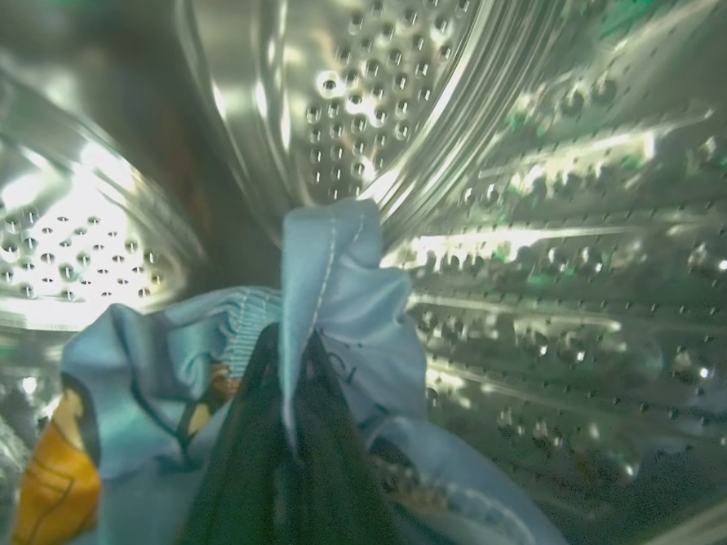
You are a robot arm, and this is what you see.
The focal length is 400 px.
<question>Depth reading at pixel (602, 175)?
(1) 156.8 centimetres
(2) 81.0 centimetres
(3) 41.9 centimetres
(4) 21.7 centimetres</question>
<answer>4</answer>
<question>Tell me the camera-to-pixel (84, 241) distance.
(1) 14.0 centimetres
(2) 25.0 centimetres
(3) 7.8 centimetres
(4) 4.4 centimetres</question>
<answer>2</answer>
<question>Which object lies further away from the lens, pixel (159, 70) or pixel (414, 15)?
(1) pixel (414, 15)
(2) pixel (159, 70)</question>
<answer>1</answer>
